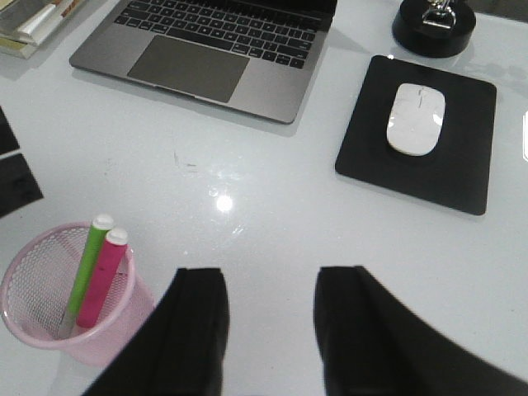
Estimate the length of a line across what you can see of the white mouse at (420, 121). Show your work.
Actual span ≈ 5.7 cm
Endpoints: (390, 113), (440, 126)
Apparent span = √((440 - 390)² + (126 - 113)²) = 52 px
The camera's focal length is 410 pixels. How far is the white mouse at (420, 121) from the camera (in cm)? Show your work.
Depth = focal length × actual span / apparent span = 410 × 5.7 / 52 = 44.9 cm
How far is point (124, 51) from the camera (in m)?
0.539
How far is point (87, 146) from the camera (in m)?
0.467
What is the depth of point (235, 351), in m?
0.353
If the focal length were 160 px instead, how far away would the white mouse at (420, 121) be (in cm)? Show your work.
Depth = focal length × actual span / apparent span = 160 × 5.7 / 52 = 17.5 cm
